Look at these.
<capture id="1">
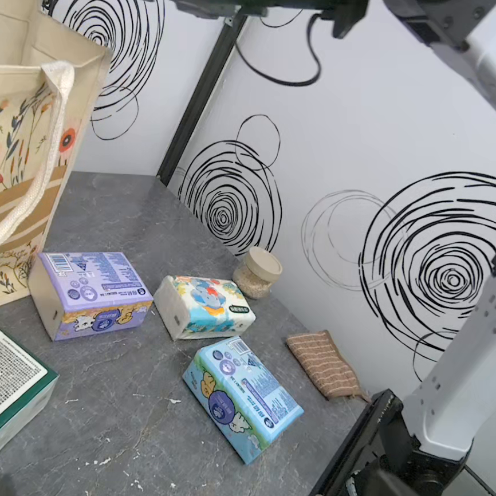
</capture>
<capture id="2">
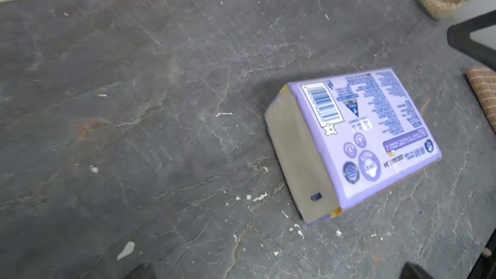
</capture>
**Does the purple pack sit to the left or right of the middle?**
right

